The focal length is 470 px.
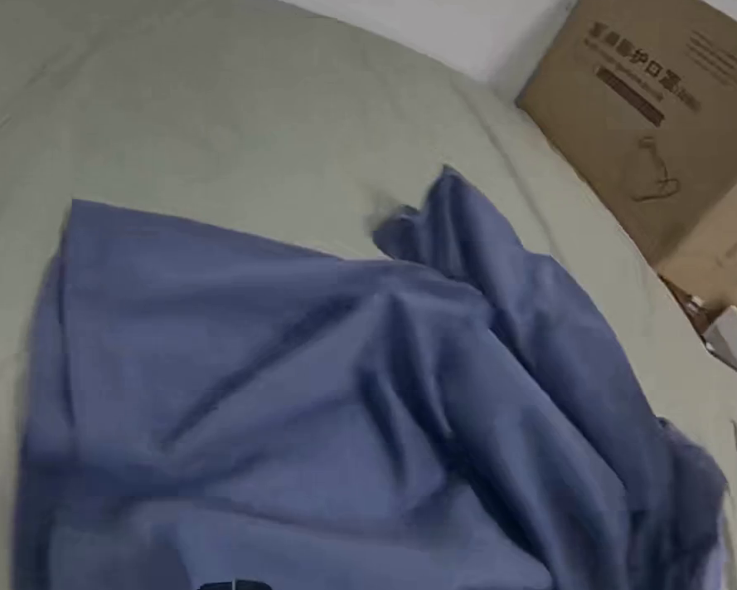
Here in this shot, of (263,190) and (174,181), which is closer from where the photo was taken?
(174,181)

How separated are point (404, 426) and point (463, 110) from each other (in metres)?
0.65

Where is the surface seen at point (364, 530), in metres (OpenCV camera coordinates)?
(0.002, 0.087, 0.162)

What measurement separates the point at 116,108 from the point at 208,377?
235 millimetres

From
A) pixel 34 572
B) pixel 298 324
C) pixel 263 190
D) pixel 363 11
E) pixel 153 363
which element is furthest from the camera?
pixel 363 11

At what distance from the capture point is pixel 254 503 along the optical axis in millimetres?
150

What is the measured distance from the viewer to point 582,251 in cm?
54.5

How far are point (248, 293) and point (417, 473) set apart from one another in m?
0.11

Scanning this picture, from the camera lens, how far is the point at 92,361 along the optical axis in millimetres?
152

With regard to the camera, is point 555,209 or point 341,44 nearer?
point 555,209

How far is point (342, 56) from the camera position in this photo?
643mm

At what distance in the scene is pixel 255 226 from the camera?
0.26m

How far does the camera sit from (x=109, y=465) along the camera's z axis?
131 mm

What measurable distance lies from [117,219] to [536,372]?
0.23 meters

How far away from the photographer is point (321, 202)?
317 mm

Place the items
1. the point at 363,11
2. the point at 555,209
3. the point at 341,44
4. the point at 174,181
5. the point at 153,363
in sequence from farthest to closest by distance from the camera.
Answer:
the point at 363,11, the point at 341,44, the point at 555,209, the point at 174,181, the point at 153,363

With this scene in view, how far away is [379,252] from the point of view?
0.30 m

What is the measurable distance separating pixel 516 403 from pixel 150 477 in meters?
0.16

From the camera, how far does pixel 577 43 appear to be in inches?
38.94

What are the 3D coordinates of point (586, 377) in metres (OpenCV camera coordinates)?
(0.122, 0.039, 0.246)

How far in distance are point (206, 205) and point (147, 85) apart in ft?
0.54

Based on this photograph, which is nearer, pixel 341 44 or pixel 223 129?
pixel 223 129

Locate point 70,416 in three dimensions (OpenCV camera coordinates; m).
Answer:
(-0.101, 0.039, 0.135)
